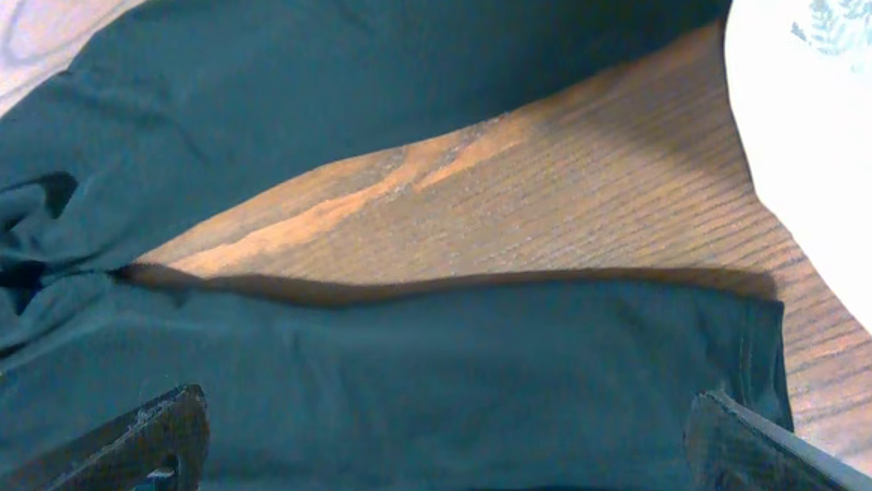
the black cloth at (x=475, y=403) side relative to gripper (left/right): right
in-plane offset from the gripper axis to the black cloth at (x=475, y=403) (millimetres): right by 13, down by 90
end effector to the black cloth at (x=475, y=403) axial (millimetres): 106
